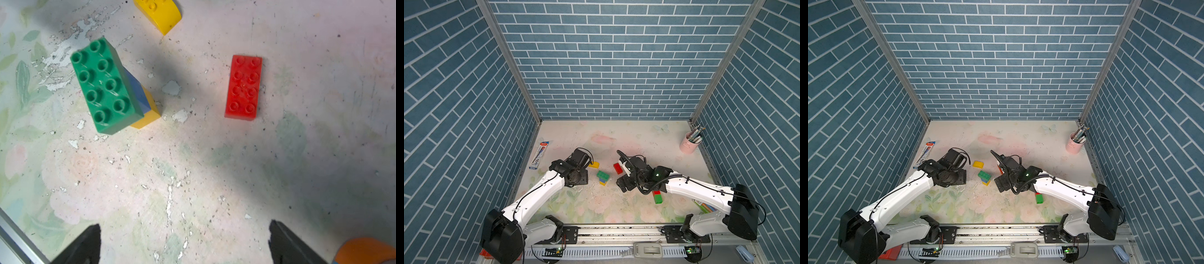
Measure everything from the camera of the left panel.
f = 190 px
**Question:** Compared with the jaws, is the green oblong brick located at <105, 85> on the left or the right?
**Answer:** left

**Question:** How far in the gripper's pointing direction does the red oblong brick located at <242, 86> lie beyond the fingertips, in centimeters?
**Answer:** 13.6 cm

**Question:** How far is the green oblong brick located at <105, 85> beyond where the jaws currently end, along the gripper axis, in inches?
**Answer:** 2.7 in

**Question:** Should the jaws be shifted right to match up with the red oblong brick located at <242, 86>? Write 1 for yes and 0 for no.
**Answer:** 1

